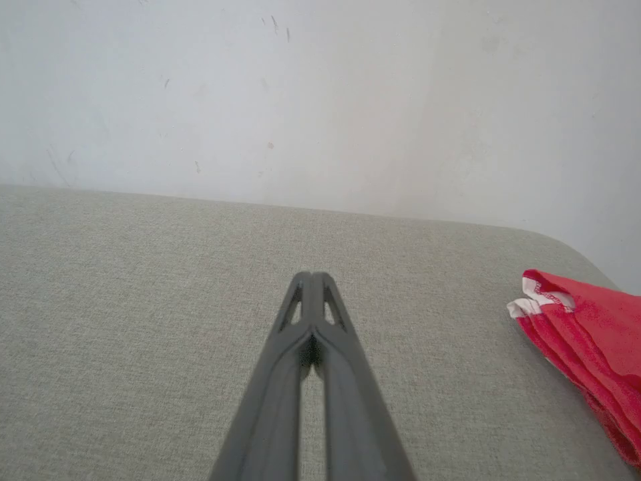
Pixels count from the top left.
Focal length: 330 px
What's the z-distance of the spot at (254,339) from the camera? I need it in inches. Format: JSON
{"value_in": 9.1}
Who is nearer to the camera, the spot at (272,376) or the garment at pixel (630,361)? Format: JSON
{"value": "spot at (272,376)"}
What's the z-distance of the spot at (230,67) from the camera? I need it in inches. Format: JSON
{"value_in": 18.2}
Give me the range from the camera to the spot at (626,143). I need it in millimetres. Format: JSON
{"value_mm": 478}
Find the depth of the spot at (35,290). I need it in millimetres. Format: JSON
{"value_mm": 251}
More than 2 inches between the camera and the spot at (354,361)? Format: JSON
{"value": true}
